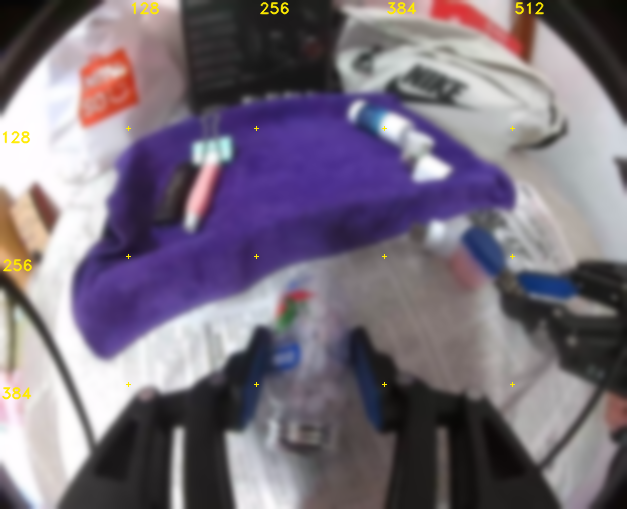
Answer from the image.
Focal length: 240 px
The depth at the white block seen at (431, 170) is 172 mm.
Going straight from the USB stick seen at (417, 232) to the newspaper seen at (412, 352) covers 85 mm.
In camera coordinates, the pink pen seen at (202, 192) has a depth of 165 mm.
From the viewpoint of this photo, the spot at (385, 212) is 141 mm away.
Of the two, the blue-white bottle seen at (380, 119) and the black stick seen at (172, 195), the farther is the blue-white bottle.
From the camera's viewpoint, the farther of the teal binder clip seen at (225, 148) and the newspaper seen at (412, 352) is the teal binder clip.
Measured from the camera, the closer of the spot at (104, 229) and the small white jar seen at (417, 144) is the spot at (104, 229).
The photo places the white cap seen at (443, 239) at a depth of 138 mm.
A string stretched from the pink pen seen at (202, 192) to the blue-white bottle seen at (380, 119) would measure 196 mm.
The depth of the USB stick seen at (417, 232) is 158 mm.
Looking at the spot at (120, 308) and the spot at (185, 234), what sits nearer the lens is the spot at (120, 308).
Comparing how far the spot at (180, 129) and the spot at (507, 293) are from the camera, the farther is the spot at (180, 129).
